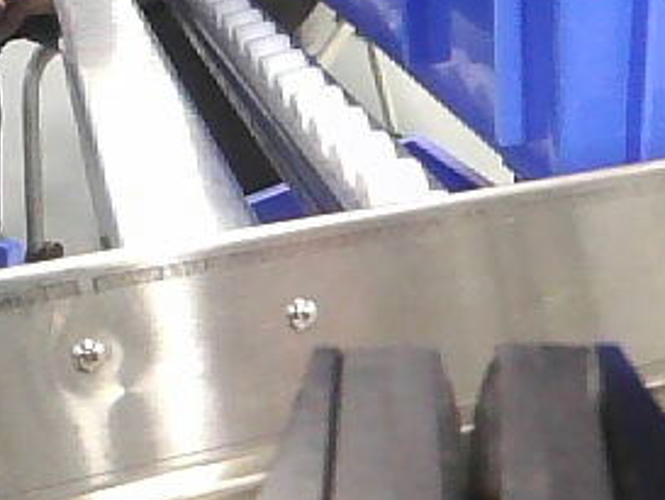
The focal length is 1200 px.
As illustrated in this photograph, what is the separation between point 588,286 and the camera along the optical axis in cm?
36.2

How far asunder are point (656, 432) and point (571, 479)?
1.0 cm

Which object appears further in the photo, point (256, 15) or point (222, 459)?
point (256, 15)

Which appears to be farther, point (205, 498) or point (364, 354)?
point (205, 498)

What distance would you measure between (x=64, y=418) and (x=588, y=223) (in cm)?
15.5

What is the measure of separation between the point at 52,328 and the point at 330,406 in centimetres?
22.8

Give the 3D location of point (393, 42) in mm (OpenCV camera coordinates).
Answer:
(26, -92, 533)

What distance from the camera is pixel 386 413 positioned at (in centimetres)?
10.3

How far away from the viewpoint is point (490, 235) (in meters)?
0.346

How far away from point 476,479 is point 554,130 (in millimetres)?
297

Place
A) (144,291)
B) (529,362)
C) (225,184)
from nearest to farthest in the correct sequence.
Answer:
(529,362)
(144,291)
(225,184)

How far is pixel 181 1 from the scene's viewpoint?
2.676ft

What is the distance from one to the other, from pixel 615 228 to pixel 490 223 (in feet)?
0.133

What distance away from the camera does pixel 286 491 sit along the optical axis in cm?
9.5

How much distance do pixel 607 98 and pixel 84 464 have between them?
189 millimetres

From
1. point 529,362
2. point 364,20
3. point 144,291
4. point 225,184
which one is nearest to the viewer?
point 529,362

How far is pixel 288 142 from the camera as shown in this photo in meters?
0.522

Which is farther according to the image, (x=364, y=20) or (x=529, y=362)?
(x=364, y=20)

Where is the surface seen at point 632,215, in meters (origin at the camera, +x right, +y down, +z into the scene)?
(0.089, -0.010, 0.356)

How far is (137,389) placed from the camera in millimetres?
335

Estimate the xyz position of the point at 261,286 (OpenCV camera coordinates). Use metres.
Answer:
(-0.019, 0.010, 0.333)

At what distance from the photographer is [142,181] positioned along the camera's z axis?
0.402 meters

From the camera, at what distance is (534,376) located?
4.17 inches
